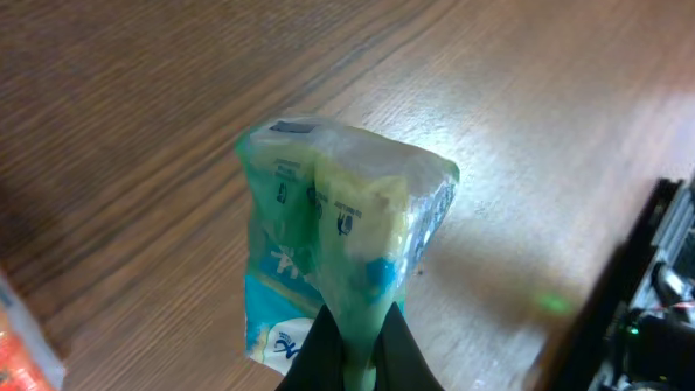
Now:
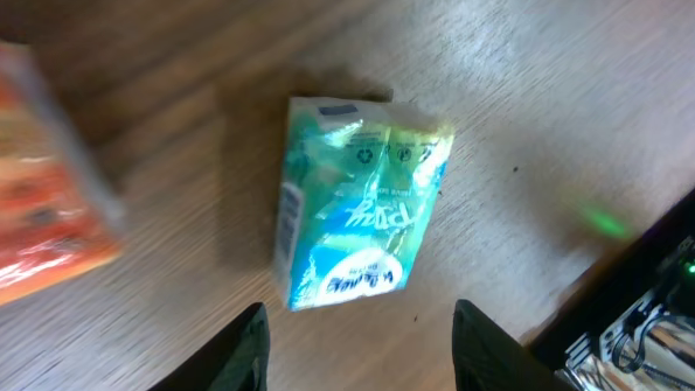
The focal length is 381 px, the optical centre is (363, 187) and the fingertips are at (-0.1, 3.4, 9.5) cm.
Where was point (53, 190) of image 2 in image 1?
[4, 360]
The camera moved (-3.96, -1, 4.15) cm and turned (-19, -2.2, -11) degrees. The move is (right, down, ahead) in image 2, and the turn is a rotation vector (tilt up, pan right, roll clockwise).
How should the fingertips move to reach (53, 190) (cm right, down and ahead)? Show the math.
Match in image 1: (4, 360)
Lens distortion: small
Corrected for the turn = (4, 360) rotated by (19, 2.2, 11) degrees = (38, 159)
Parallax in y = 159 − 190 = -31 px
Pixels from centre = 159 − 187 = -28 px
Depth = (focal length × move down − pixels from centre × move ahead) / parallax = (381 × (-1) − (-28) × 4.15) / (-31) = (-381 − (-116.2)) / (-31) = -264.8 / (-31) = 8.5 cm
Right of the camera = (x − centre x) × depth / focal length = (53 − 363) × 8.5 / 381 = -6.9 cm
Down from the camera = (y − centre y) × depth / focal length = (190 − 187) × 8.5 / 381 = 0.1 cm
Offset = (right, down, depth) − fingertips = (-6.9, 0.1, 8.5) − (-0.1, 3.4, 9.5) = (-6.8, -3.3, -1.0) cm
Between the fingers? no
